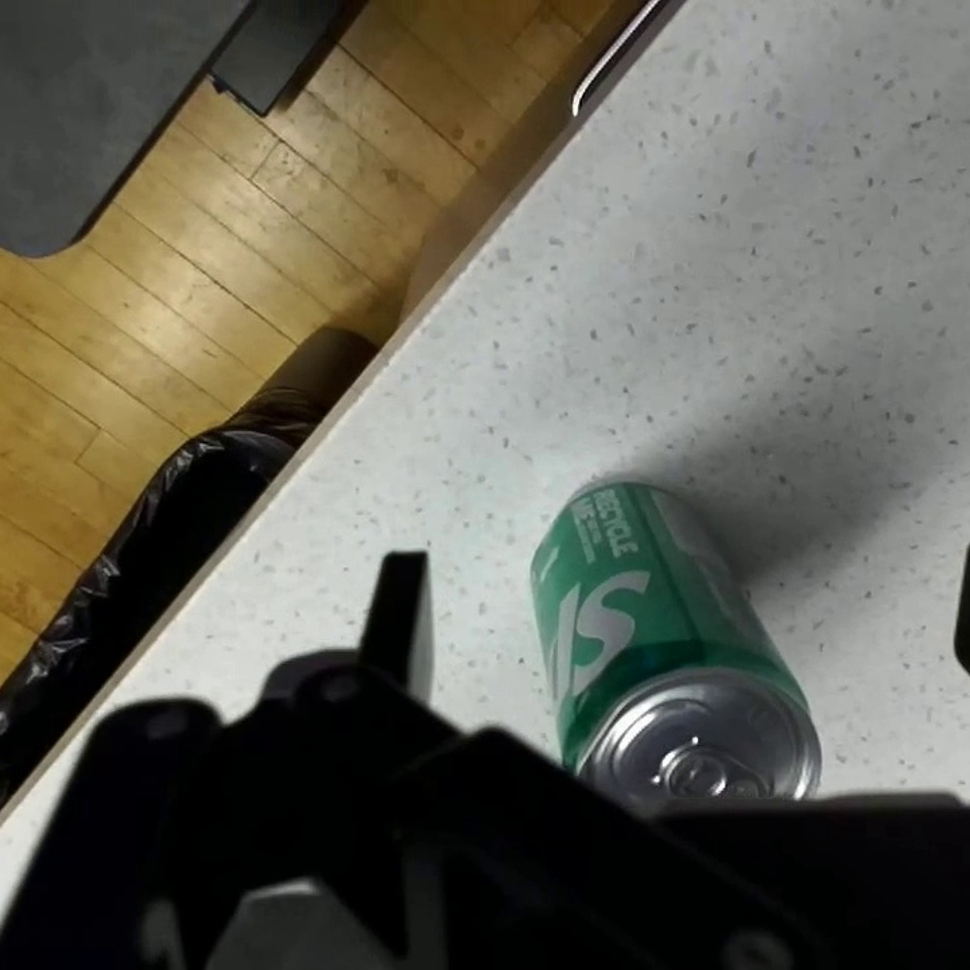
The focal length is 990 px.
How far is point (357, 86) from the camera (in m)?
1.047
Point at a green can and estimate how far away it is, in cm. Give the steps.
Location: (650, 592)
Edges: (545, 670), (763, 627)
Span in the image = √((763 − 545)² + (670 − 627)²) = 222 px
True span ≈ 5.3 cm
Depth = focal length × true span ÷ span in the image = 990 × 5.3 ÷ 222 = 23.6 cm
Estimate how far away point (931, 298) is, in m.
0.281
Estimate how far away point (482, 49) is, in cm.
103.6
